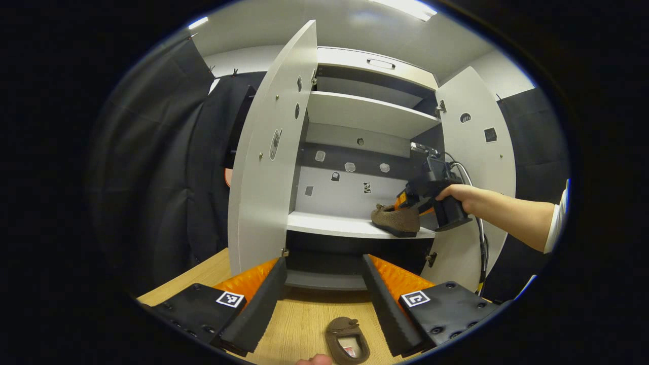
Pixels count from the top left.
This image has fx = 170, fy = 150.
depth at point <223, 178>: 875 mm.
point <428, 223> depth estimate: 465 mm.
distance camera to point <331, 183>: 667 mm.
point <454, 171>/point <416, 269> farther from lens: Point <416, 269>.
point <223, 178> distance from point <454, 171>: 1128 mm.
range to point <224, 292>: 64 mm.
